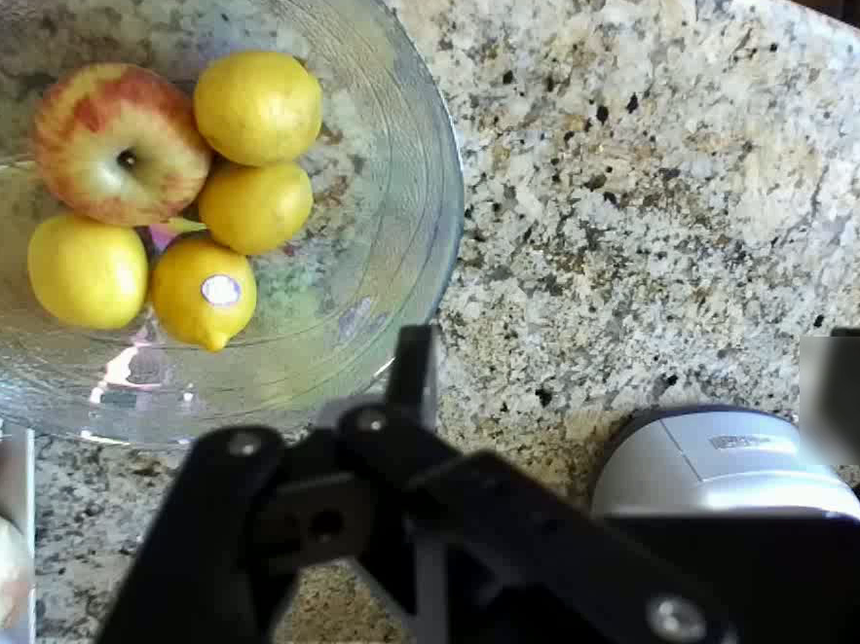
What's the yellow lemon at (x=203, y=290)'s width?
approx. 59 mm
